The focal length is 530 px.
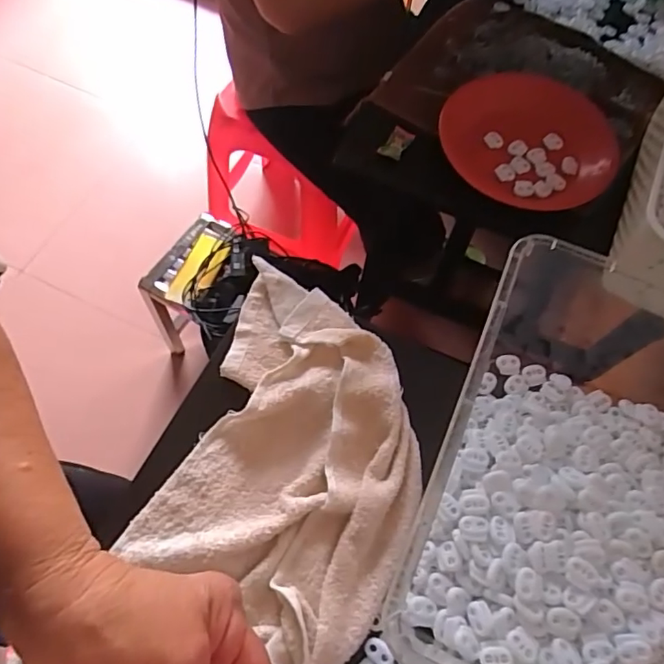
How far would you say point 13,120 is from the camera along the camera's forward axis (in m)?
1.71

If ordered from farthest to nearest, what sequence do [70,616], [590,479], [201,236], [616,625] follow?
1. [201,236]
2. [590,479]
3. [616,625]
4. [70,616]

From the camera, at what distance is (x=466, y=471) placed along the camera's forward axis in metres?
0.44

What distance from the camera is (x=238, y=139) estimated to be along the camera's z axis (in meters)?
1.06

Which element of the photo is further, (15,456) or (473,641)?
(473,641)

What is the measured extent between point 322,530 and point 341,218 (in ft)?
3.09

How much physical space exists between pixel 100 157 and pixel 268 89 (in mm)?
993

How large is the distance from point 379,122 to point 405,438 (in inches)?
15.35

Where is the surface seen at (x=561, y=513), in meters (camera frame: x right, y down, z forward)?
(0.177, 0.140, 0.411)

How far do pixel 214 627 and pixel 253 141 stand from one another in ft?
3.11

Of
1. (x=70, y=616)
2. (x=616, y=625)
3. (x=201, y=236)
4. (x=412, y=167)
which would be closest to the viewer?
(x=70, y=616)

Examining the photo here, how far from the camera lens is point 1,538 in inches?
9.34

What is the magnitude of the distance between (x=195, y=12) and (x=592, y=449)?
6.841 ft

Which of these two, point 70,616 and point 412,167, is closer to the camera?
point 70,616

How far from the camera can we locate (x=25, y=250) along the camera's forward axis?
5.386 ft

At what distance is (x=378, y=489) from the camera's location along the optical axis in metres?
0.42

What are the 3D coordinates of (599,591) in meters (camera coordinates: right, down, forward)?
(0.191, 0.185, 0.382)

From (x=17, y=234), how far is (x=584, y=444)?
1.75m

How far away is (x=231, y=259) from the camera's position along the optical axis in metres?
1.00

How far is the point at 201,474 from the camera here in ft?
1.44

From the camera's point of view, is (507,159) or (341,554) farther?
(507,159)

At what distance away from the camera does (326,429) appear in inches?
17.95

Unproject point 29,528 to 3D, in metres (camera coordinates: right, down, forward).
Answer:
(-0.136, 0.088, 0.240)
